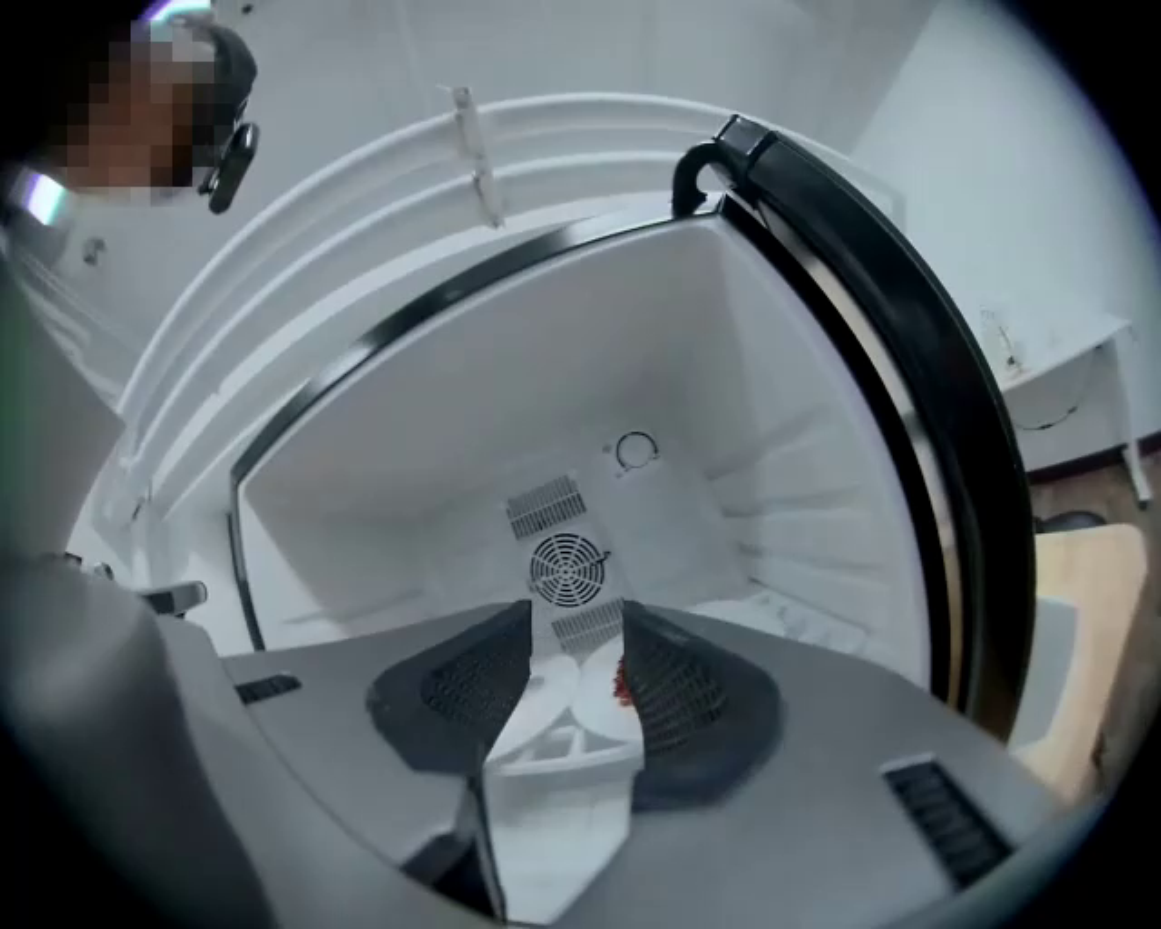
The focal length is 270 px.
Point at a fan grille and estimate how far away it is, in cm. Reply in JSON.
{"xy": [566, 568], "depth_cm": 28.2}
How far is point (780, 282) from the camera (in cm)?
9.4
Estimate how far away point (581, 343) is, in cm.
16.3
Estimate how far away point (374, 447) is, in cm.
17.2
